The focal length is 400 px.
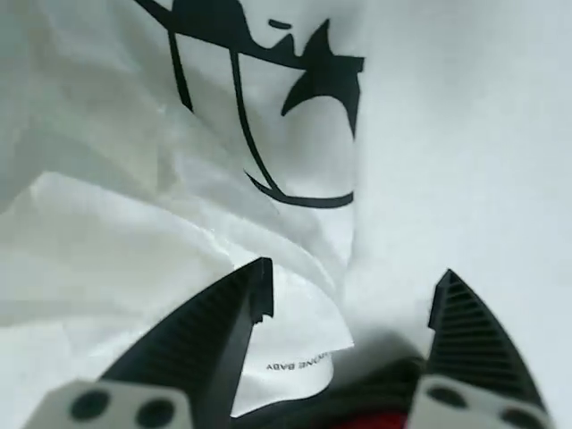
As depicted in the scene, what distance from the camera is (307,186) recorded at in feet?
0.532

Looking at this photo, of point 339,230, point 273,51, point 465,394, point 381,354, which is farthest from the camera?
point 381,354

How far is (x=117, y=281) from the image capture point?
16.6 centimetres

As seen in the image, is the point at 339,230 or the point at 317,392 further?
the point at 317,392

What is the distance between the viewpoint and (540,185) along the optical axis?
17.0 centimetres

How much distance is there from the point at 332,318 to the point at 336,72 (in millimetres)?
100

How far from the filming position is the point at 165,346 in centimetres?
9.1

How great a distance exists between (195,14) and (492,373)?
0.444 feet

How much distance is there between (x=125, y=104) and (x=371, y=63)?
0.296 ft

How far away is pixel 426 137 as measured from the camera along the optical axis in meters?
0.159

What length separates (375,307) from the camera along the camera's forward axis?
0.637 ft

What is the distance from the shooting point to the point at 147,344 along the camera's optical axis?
0.091 metres

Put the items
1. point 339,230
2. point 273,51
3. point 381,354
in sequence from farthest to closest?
point 381,354 → point 339,230 → point 273,51

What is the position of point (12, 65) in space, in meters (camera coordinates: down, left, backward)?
(-0.053, 0.100, -0.142)

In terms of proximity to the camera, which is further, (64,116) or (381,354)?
(381,354)

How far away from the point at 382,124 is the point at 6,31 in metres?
0.138

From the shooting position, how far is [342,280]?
18.3cm

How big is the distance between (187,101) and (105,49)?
0.032 meters

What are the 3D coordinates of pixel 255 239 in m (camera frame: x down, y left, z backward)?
(0.009, 0.015, -0.156)

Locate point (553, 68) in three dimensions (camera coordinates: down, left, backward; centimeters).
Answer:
(-5.4, -9.6, -15.0)

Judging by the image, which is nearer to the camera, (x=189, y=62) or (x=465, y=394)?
(x=465, y=394)

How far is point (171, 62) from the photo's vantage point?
143 millimetres

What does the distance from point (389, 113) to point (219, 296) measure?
0.095 m
